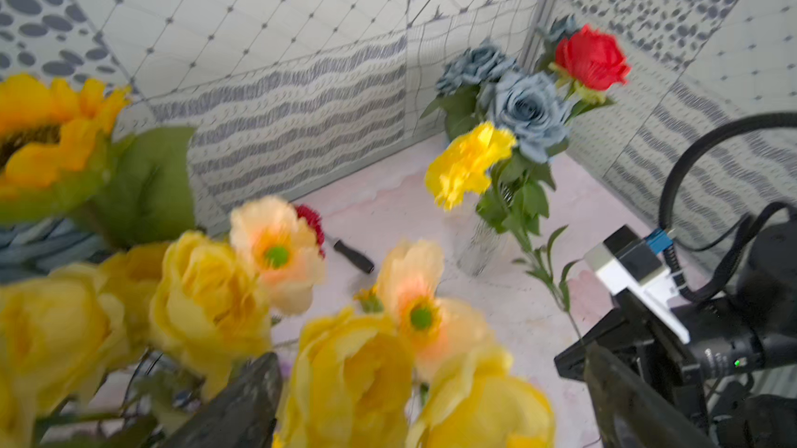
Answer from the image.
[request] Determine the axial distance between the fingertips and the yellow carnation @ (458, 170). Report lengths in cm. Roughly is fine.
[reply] The yellow carnation @ (458, 170) is 15 cm ahead.
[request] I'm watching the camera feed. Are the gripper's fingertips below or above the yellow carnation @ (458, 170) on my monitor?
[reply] In the photo, the gripper's fingertips are below the yellow carnation @ (458, 170).
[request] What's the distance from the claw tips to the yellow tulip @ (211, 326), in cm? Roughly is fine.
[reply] It measures 10 cm.
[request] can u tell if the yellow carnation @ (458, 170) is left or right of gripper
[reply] The yellow carnation @ (458, 170)? right.
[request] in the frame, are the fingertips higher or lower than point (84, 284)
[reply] In the frame, the fingertips appear lower than point (84, 284).
